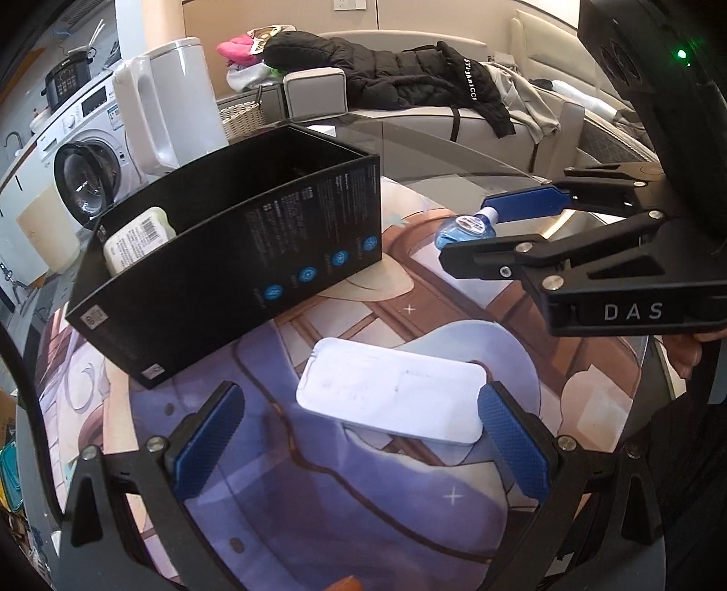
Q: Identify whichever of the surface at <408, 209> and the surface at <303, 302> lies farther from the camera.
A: The surface at <408, 209>.
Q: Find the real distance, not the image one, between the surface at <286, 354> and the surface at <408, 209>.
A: 15.4 cm.
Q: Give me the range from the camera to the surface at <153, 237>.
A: 13.8 cm.
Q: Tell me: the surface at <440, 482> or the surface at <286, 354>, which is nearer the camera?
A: The surface at <440, 482>.
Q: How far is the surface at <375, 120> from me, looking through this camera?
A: 43.6 cm.
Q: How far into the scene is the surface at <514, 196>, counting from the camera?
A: 14.2 cm.
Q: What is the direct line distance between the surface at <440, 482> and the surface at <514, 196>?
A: 15.9 cm.
